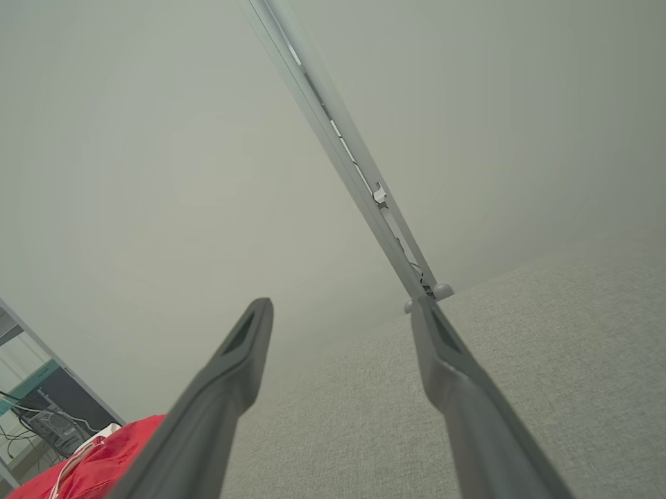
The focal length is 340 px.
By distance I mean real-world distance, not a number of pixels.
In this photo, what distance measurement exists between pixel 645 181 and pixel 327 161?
577mm

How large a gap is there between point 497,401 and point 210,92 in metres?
0.706

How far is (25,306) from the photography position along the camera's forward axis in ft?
2.914

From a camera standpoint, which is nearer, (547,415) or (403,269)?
(547,415)

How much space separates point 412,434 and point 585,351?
0.146 meters

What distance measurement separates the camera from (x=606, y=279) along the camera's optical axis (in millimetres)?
307

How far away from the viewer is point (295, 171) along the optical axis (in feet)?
2.212

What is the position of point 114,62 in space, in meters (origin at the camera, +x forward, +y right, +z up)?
(0.626, -0.409, 0.351)

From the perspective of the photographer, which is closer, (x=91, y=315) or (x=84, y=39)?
(x=84, y=39)

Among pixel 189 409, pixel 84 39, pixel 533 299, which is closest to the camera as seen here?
pixel 189 409

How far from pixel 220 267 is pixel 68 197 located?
0.370m

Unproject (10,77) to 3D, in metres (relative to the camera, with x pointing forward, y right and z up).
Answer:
(0.656, -0.646, 0.345)

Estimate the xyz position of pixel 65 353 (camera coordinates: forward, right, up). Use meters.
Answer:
(0.933, -0.742, -0.288)

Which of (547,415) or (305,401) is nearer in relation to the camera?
(547,415)

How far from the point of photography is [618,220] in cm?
61.6

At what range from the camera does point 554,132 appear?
0.582m

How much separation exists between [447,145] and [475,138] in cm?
4.9

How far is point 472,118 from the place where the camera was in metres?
0.598

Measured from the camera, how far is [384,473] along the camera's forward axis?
0.818 ft

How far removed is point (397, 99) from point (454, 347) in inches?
23.89

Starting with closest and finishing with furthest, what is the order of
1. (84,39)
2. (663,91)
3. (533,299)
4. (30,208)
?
(533,299) < (663,91) < (84,39) < (30,208)

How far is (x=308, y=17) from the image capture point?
58.4cm

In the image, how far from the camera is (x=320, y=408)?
1.186 ft
